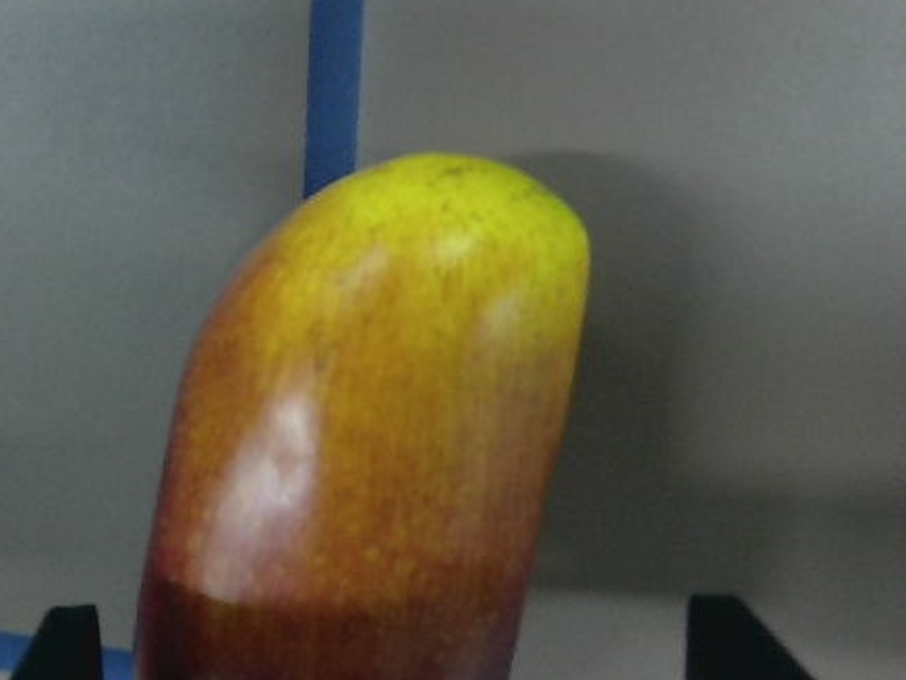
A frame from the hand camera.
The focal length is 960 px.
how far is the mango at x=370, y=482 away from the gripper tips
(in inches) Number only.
1.6

